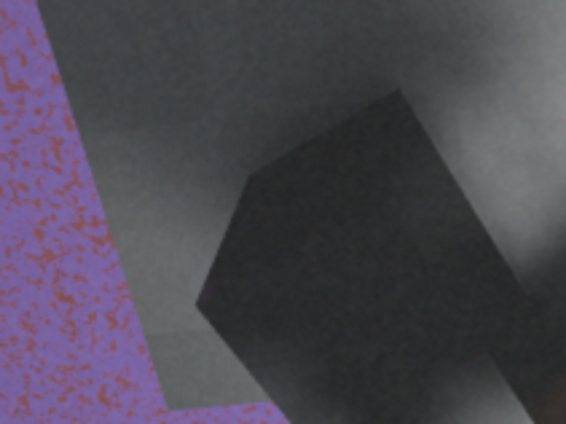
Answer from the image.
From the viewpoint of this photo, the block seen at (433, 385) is 13.3 cm away.
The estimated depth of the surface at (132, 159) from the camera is 17.4 cm.
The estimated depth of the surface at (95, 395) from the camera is 105.2 cm.
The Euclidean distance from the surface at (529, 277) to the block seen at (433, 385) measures 4.8 cm.
